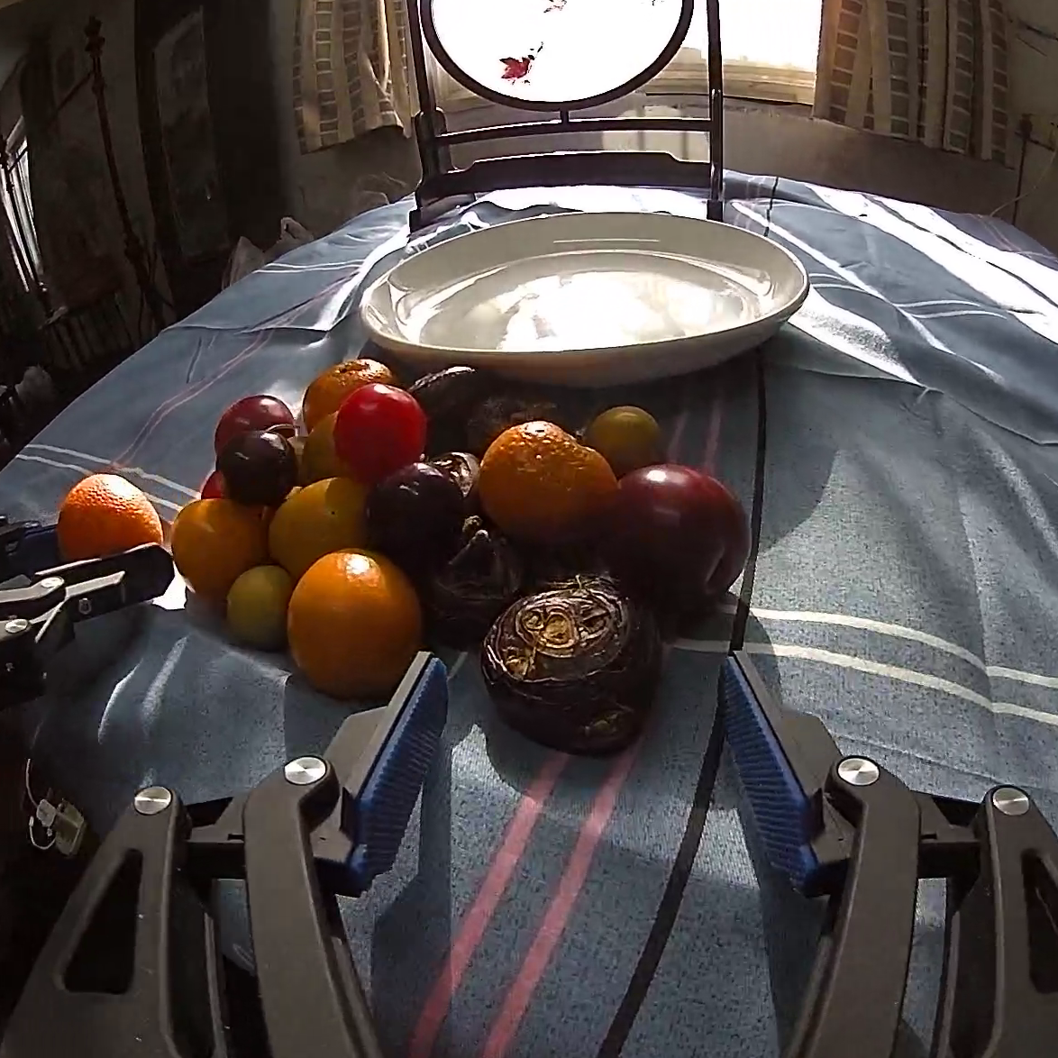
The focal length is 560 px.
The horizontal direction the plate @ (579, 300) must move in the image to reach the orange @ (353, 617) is left.
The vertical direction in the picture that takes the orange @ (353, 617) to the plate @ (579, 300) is up.
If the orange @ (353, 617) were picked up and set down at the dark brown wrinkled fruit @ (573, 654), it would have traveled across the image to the right.
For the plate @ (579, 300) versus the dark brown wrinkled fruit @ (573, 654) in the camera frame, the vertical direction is up.
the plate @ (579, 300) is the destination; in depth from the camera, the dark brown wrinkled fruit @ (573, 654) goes farther
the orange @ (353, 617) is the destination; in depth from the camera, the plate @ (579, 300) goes closer
